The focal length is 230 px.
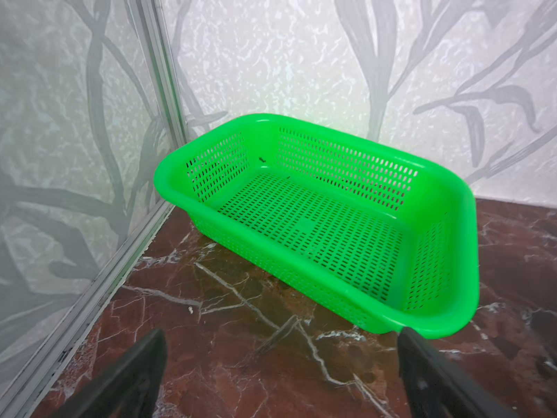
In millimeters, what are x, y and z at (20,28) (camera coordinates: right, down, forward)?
(-256, -167, 235)

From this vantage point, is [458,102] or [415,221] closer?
[415,221]

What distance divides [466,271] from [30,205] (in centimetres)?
45.4

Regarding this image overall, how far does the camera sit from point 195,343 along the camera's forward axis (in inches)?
10.02

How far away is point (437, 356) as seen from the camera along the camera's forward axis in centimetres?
7.4

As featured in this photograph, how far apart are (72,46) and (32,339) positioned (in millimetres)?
329

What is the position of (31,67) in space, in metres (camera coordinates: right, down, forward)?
(-0.258, -0.139, 0.248)

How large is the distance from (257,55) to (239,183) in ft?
0.673

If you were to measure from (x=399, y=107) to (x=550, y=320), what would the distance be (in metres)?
0.345

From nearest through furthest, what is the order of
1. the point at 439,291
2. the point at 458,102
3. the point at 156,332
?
the point at 156,332 < the point at 439,291 < the point at 458,102

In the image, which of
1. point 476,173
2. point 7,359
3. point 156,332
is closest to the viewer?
point 156,332

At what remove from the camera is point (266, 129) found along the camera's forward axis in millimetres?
441

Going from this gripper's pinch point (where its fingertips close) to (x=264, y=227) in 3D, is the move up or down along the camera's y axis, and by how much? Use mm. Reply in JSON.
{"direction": "up", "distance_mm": 23}

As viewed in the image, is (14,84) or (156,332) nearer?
(156,332)

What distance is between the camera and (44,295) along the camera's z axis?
289 mm

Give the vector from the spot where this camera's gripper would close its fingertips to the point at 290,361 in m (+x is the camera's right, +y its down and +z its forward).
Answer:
(0.012, 0.098, 0.151)

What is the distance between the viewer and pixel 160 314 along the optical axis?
0.274 meters

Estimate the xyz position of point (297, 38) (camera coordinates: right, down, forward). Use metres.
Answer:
(0.031, -0.255, 0.373)

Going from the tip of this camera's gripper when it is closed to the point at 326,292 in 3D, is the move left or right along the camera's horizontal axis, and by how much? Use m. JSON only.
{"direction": "right", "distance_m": 0.048}

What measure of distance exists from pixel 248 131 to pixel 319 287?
29.8 centimetres

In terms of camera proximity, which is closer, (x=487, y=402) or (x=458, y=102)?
(x=487, y=402)

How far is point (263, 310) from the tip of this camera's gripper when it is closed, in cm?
19.9

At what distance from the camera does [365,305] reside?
18.7 centimetres

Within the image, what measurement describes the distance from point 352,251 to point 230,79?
0.351 m

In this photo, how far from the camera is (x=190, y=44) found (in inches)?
15.81

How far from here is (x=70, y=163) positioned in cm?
30.1

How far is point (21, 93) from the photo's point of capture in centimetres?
24.4
